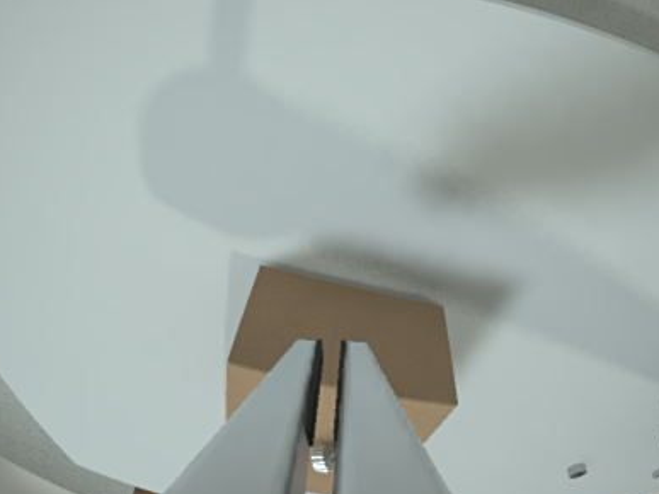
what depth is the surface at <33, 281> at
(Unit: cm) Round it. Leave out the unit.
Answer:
23
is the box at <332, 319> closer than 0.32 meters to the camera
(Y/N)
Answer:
Y
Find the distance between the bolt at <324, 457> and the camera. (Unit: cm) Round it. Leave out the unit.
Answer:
17
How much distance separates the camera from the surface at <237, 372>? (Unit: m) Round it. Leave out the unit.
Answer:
0.15
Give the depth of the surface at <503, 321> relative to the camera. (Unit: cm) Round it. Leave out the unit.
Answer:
20
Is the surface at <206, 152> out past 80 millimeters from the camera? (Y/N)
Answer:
Y
